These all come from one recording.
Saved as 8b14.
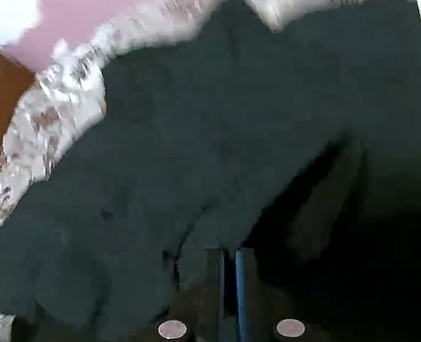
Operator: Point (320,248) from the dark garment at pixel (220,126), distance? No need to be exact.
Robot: The vector from point (320,248) to the dark garment at pixel (220,126) has a length of 16 cm.
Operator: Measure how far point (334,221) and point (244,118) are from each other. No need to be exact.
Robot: Going straight from point (334,221) to point (244,118) covers 14 cm.
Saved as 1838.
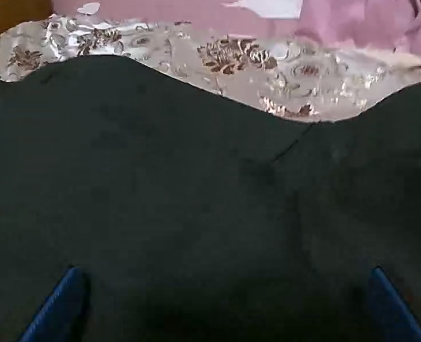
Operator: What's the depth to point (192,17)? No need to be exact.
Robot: The distance between the lens and point (192,17) is 112 cm.
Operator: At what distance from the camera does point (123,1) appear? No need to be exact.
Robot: The camera sees point (123,1) at a depth of 118 cm.
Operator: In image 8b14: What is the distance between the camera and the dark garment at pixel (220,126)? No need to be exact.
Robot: Relative to the camera, the dark garment at pixel (220,126) sits at a depth of 31 cm.
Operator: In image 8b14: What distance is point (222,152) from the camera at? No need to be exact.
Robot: The camera depth at point (222,152) is 30 cm.
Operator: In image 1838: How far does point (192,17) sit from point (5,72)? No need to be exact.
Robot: The 3D distance between point (5,72) and point (192,17) comes to 63 cm.
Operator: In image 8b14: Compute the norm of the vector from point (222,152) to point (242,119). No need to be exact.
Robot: In the real scene, point (222,152) and point (242,119) are separated by 3 cm, point to point.
